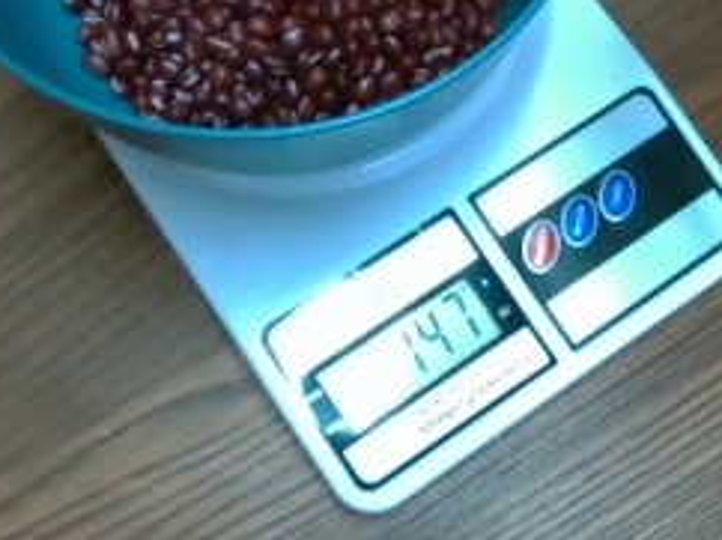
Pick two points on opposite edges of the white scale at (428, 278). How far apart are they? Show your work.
Actual span ≈ 15.0 cm
Edges: (233, 335), (643, 62)
Span in pixels = √((643 - 233)² + (335 - 62)²) = 493 px
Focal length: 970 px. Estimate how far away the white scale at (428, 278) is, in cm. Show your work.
Depth = focal length · actual span / span in pixels = 970 · 15.0 / 493 = 29.5 cm
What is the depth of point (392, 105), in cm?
20.8
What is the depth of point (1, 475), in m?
0.284
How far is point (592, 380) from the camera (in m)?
0.299
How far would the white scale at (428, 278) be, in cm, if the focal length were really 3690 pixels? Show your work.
Depth = focal length · actual span / span in pixels = 3690 · 15.0 / 493 = 112.3 cm
